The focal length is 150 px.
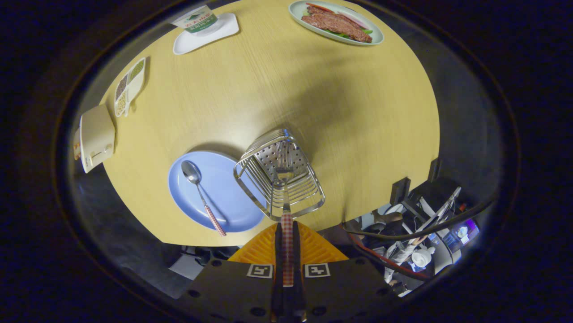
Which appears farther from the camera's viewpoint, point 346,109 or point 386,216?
point 386,216

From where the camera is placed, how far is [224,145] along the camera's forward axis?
235mm

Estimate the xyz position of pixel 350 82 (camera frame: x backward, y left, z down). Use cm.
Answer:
(-20.4, -10.9, -17.4)

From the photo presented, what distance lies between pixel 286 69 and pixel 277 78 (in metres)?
0.025

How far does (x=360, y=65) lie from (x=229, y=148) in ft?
1.004

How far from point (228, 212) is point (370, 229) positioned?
96.5 cm

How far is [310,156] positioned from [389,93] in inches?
9.27

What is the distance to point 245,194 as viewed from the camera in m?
0.273

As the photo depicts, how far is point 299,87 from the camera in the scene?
8.08 inches

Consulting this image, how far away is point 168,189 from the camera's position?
10.29 inches

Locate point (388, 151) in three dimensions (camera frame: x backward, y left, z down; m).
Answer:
(-0.267, -0.218, -0.041)

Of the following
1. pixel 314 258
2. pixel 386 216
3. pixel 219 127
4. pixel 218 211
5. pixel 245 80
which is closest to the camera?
pixel 314 258

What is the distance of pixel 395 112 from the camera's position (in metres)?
0.231

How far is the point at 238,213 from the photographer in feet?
0.957

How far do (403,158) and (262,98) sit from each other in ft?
1.133

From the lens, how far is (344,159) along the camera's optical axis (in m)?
0.267

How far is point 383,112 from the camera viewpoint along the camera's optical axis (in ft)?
0.760

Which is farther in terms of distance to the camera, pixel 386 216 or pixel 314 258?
pixel 386 216

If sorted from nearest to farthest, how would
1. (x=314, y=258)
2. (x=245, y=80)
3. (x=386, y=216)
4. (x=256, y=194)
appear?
(x=314, y=258) < (x=245, y=80) < (x=256, y=194) < (x=386, y=216)

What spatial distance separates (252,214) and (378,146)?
30.8 centimetres

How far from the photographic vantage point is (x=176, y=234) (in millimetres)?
338

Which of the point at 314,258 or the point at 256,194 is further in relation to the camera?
the point at 256,194

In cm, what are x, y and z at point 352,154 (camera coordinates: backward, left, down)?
(-26.4, -12.1, -3.0)
